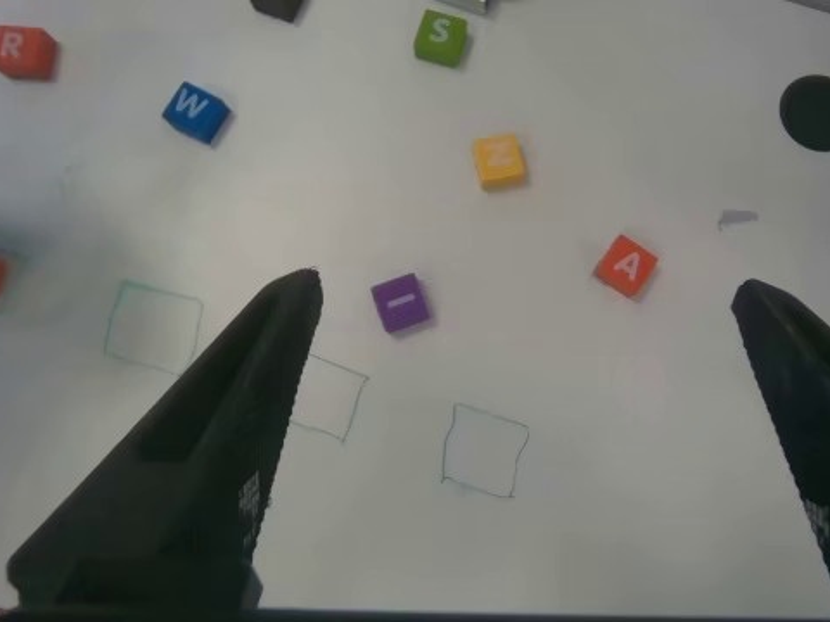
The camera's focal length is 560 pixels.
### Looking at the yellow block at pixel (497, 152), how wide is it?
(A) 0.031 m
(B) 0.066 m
(A) 0.031 m

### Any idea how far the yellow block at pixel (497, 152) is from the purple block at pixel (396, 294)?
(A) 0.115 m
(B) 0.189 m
(A) 0.115 m

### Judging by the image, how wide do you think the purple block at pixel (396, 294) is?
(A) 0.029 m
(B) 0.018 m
(A) 0.029 m

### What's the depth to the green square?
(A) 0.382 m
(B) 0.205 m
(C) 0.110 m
(A) 0.382 m

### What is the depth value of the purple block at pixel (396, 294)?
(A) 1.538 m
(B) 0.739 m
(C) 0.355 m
(C) 0.355 m

